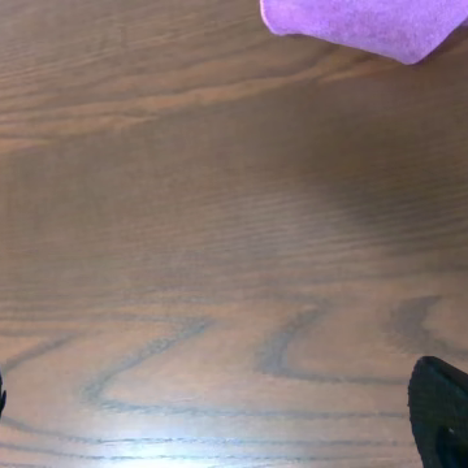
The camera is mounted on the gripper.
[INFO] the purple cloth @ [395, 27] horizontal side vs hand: right
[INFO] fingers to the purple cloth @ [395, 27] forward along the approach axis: 251 mm
